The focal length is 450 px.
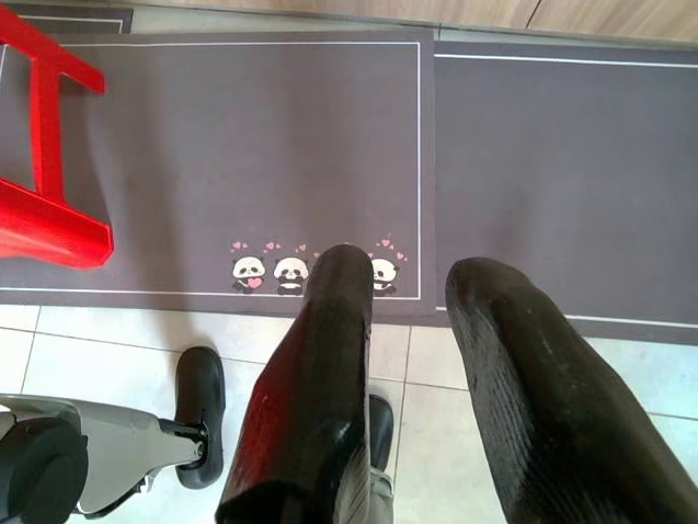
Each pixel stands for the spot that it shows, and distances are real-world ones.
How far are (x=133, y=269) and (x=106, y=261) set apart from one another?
1.73 inches

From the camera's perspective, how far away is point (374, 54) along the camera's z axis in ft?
2.289

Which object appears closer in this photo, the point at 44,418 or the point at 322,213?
the point at 44,418

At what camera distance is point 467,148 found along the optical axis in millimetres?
683

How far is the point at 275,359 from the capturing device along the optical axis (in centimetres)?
6.3

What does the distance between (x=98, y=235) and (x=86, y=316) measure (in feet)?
0.423

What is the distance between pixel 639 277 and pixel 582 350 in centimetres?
72.1

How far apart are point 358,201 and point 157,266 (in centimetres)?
32.6

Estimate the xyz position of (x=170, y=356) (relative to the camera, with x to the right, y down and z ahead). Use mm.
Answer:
(-271, 143, 673)

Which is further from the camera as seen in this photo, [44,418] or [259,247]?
[259,247]

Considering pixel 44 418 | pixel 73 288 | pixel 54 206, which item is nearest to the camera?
pixel 44 418

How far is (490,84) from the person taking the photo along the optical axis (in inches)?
27.20

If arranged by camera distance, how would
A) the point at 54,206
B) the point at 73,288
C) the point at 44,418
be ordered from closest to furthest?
1. the point at 44,418
2. the point at 54,206
3. the point at 73,288

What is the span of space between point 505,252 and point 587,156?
0.200 metres

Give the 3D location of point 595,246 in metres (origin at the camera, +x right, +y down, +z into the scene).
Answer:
(0.374, -0.024, 0.670)

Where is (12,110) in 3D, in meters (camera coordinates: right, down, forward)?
(-0.531, -0.240, 0.696)

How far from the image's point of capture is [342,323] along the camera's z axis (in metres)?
0.065

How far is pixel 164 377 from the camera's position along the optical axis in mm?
670

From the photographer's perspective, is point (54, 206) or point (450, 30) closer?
point (54, 206)

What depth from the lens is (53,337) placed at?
2.236 ft

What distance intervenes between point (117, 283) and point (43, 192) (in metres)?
0.169

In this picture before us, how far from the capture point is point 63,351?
67.9cm

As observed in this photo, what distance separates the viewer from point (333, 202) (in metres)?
0.680
